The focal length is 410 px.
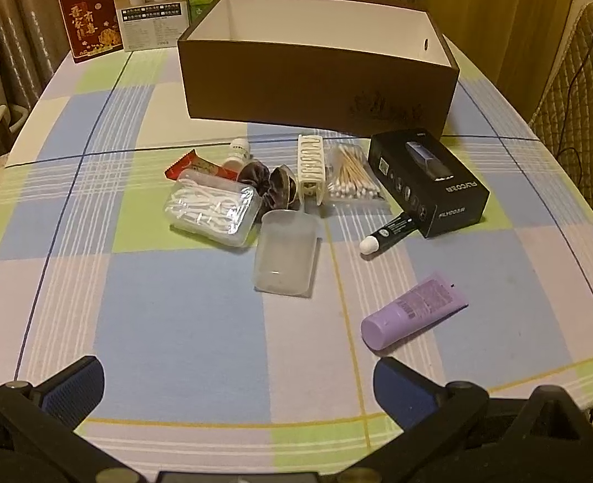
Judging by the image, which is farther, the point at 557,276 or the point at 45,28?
the point at 45,28

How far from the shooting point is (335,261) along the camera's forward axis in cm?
38.9

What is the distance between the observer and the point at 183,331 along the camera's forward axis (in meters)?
0.33

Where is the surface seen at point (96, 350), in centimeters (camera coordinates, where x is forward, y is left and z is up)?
(31.1, 16.7, -9.1)

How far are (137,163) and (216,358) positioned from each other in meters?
0.27

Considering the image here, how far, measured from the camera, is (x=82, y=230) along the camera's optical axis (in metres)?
0.40

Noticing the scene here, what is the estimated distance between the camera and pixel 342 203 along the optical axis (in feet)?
1.37

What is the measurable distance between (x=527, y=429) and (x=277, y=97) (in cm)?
47.7

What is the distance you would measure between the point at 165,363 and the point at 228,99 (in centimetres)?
33.6

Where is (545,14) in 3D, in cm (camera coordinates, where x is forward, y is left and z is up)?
(67.3, -55.2, 48.5)

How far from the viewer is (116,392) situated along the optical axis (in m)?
0.29

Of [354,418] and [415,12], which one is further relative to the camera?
[415,12]

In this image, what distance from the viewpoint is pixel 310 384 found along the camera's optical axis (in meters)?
0.31

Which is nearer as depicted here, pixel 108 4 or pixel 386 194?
pixel 386 194

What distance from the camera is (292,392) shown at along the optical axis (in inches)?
12.07

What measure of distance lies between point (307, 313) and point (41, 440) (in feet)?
0.98

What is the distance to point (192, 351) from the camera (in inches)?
12.72
